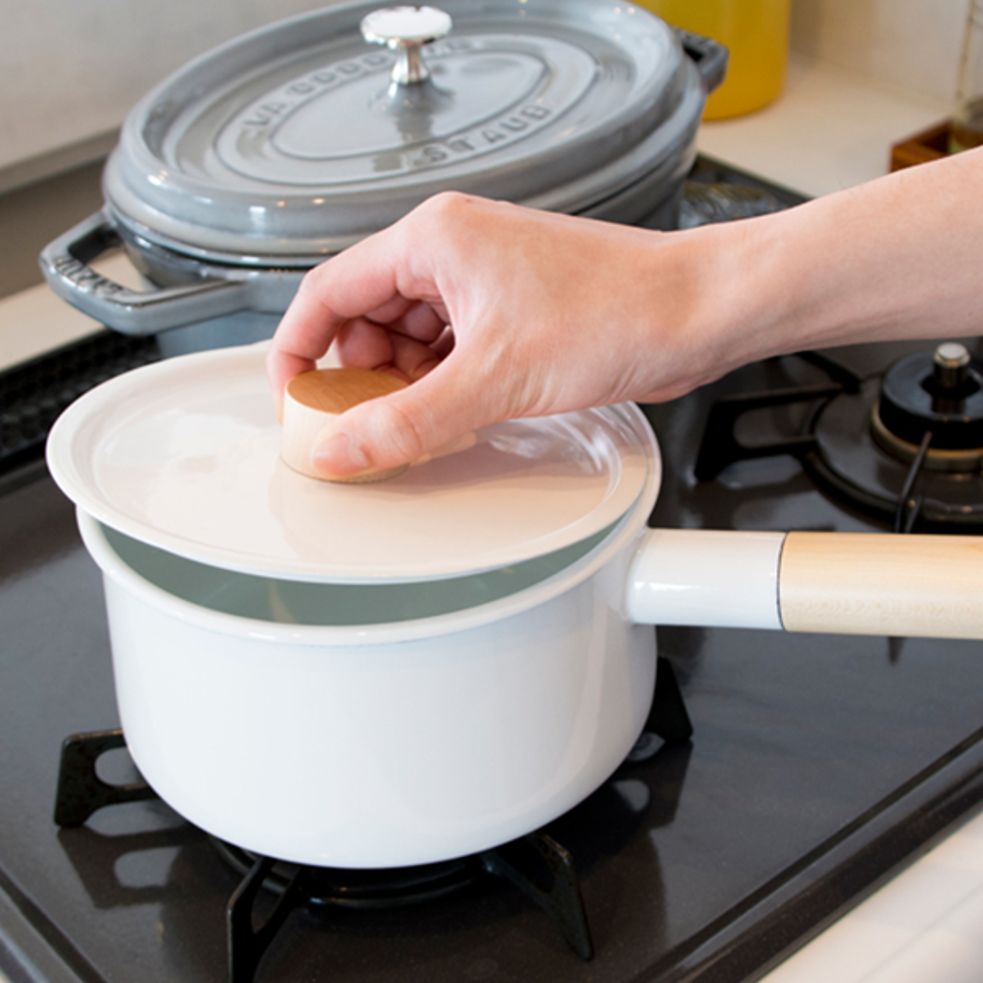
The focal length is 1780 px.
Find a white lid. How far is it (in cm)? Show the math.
Position in the image: (323, 531)
Opposite edges: (48, 457), (633, 502)
Apparent span = √((633 - 48)² + (502 - 457)²) = 587 px
Actual span ≈ 17.0 cm
Distance = focal length · actual span / apparent span = 1780 · 17.0 / 587 = 51.6 cm
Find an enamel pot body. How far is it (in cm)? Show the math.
Position in the image: (379, 715)
Opposite edges: (123, 715), (644, 715)
Apparent span = 644 - 123 = 521 px
Actual span ≈ 14.7 cm
Distance = focal length · actual span / apparent span = 1780 · 14.7 / 521 = 50.2 cm
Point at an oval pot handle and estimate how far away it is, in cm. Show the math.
Position in the image: (123, 298)
Opposite edges: (41, 258), (246, 308)
Apparent span = √((246 - 41)² + (308 - 258)²) = 211 px
Actual span ≈ 7.6 cm
Distance = focal length · actual span / apparent span = 1780 · 7.6 / 211 = 64.1 cm
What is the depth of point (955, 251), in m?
0.541
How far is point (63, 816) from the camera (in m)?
0.592
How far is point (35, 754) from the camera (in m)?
0.625
